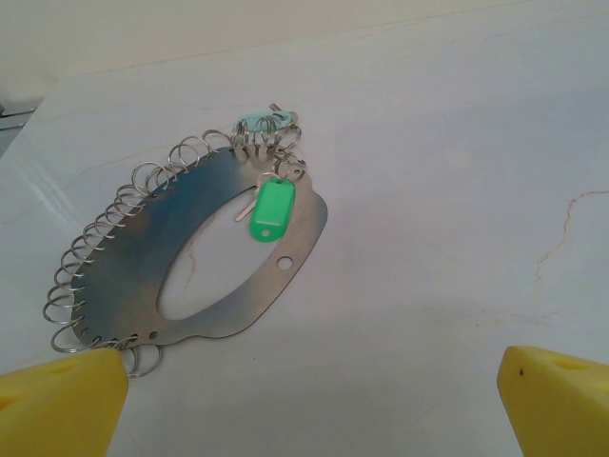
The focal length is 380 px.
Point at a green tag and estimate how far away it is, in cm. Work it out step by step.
Position in the image: (269, 221)
Endpoints: (255, 204), (290, 215)
Span in pixels = √((290 − 255)² + (215 − 204)²) = 37 px
Physical span ≈ 2.3 cm
Distance from the camera = focal length × physical span / span in pixels = 380 × 2.3 / 37 = 23.6 cm
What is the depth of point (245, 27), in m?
0.393
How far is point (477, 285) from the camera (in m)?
0.182
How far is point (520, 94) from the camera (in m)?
0.287
